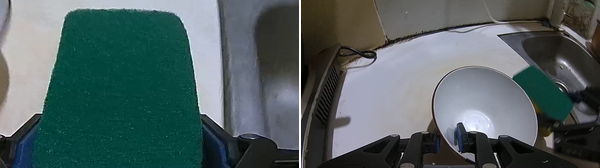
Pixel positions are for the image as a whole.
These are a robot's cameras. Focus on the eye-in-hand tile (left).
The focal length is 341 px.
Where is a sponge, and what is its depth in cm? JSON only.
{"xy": [121, 93], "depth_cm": 12.1}
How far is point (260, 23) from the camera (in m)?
0.284
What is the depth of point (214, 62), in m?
0.226
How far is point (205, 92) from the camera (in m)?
0.203
